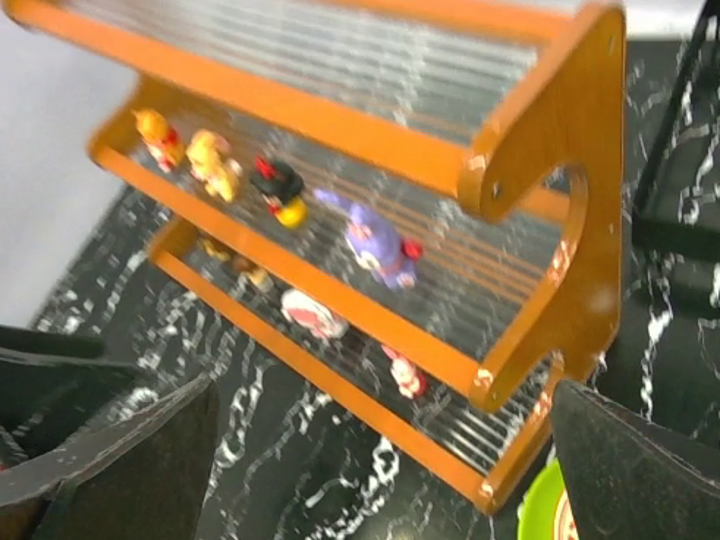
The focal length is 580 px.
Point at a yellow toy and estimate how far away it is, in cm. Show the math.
Pixel: (216, 170)
Endpoints: (192, 136), (237, 191)
Apparent size = sqrt((237 - 192)**2 + (191 - 136)**2) = 71 px
Physical size ~ 5.4 cm
Distance from the camera = focal length * physical size / apparent size = 580 * 5.4 / 71 = 44.1 cm
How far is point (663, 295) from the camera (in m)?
0.480
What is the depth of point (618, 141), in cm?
29.1
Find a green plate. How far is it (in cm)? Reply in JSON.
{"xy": [546, 489], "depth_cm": 42.1}
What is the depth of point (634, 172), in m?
0.548
